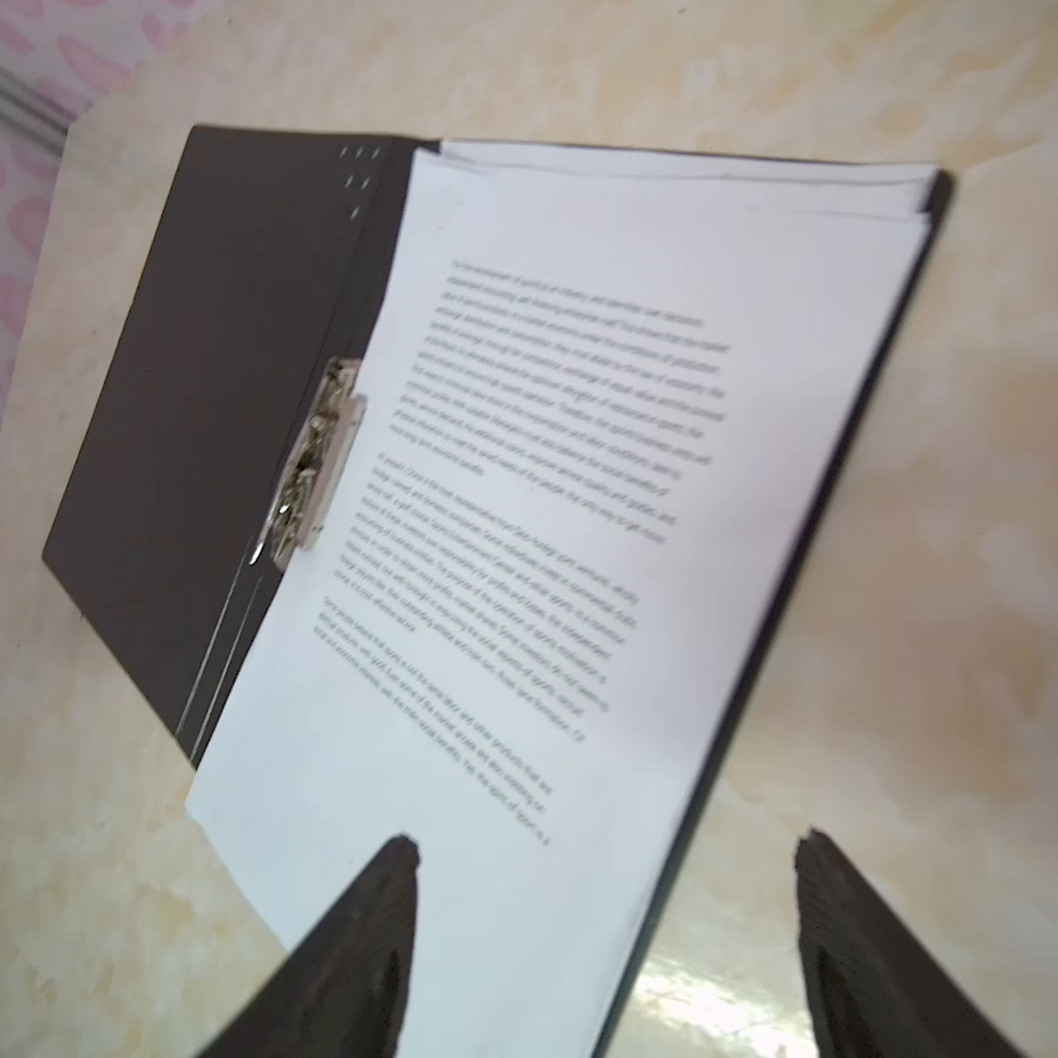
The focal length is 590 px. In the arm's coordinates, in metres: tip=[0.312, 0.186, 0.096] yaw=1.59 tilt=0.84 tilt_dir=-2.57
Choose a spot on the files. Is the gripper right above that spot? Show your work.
Files: at (586, 459)
Where the gripper would land: (748, 783)
Error right in the image ≈ -0.048 m
Error up in the image ≈ 0.095 m
Image right, in the arm's axes = (cos(yaw), sin(yaw)) = (cos(1.59), sin(1.59)) = (-0.019, 1.000)
Image up, in the arm's axes = (-sin(yaw), cos(yaw)) = (-1.000, -0.019)
Move = error right × image right + error up × image up = -0.048 × (-0.019, 1.000) + 0.095 × (-1.000, -0.019) = (-0.094, -0.050) m
Target = tip + move = (0.312, 0.186) + (-0.094, -0.050) = (0.218, 0.136) m
Length of the move = √((-0.094)² + (-0.050)²) = 0.106 m
Lined up (within 0.02 m)? 0.106 ≥ 0.02, so no
